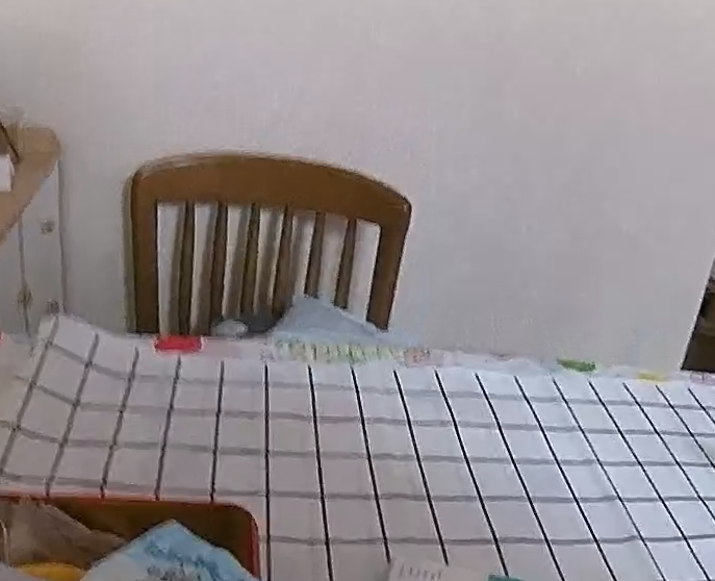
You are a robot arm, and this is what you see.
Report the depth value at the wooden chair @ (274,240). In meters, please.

1.31 m

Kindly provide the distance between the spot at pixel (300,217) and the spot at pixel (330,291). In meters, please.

0.13 m

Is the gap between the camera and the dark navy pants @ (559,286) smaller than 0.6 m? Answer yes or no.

Dark navy pants not visible

